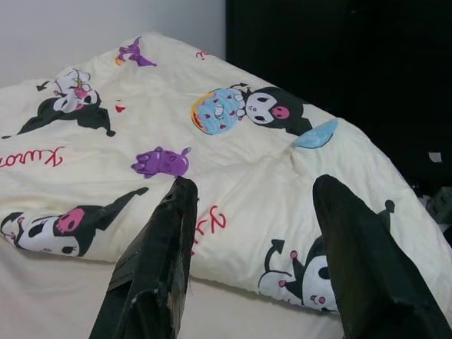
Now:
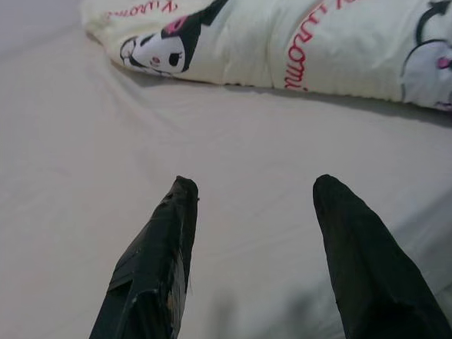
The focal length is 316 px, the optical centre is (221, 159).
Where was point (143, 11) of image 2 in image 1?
[22, 162]
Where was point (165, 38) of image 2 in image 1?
[58, 236]
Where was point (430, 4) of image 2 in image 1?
[272, 242]
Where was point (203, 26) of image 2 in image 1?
[98, 230]
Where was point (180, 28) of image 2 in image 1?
[74, 230]
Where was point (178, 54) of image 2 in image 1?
[72, 247]
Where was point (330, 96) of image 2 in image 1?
[209, 280]
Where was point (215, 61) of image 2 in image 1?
[110, 254]
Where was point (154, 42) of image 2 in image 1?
[45, 237]
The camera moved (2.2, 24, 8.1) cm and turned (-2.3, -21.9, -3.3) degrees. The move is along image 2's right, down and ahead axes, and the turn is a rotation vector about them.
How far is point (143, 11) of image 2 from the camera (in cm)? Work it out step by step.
In image 1: (22, 162)
Lens distortion: small
With the camera's turn undone = (22, 162) rotated by (2.3, 21.9, 3.3) degrees = (164, 143)
Shift in y = 143 − 11 = 132 px
Pixels from centre = 143 − 159 = -16 px
Depth = (focal length × move down − pixels from centre × move ahead) ÷ shift = (316 × 24 − (-16) × 8.1) ÷ 132 = (7584 − (-129.6)) ÷ 132 = 7713.6 ÷ 132 = 58.4 cm
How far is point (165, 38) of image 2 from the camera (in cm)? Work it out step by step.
In image 1: (58, 236)
Lens distortion: small
With the camera's turn undone = (58, 236) rotated by (2.3, 21.9, 3.3) degrees = (189, 210)
Shift in y = 210 − 38 = 172 px
Pixels from centre = 210 − 159 = 51 px
Depth = (focal length × move down − pixels from centre × move ahead) ÷ shift = (316 × 24 − 51 × 8.1) ÷ 172 = (7584 − 413.1) ÷ 172 = 7170.9 ÷ 172 = 41.7 cm
